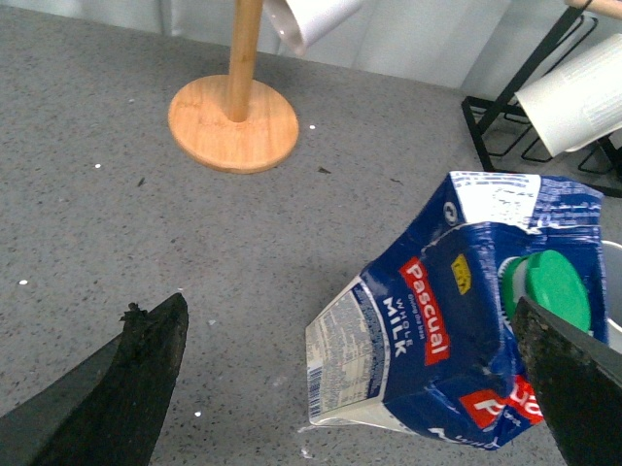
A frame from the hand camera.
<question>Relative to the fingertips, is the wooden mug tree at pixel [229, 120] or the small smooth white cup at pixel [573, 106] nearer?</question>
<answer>The wooden mug tree</answer>
